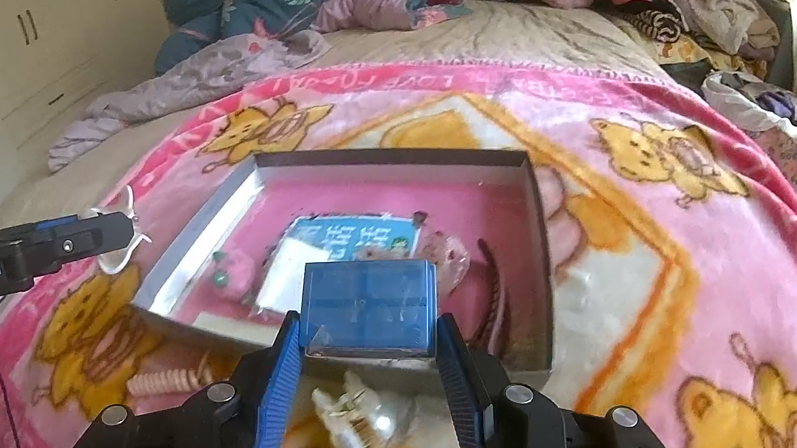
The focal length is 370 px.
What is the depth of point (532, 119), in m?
0.444
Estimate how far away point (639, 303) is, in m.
0.213
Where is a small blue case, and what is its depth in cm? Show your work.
Location: (370, 309)
Edges: (300, 309), (436, 309)
Apparent size = 436 - 300 = 136 px
Actual size: about 4.0 cm
Distance from the camera = focal length * actual size / apparent size = 370 * 4.0 / 136 = 10.9 cm
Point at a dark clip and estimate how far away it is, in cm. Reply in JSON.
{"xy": [496, 312], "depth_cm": 20.5}
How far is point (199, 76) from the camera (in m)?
0.896
